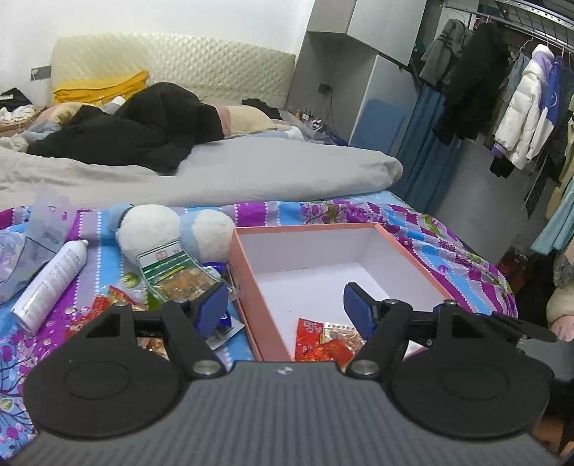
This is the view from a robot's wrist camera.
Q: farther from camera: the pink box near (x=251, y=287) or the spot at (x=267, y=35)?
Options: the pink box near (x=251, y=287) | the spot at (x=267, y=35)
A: the spot at (x=267, y=35)
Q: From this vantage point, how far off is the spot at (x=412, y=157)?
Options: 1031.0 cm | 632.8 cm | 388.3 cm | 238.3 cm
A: 238.3 cm
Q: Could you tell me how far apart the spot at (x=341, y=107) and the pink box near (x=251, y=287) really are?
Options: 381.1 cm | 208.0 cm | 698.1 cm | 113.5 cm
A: 208.0 cm
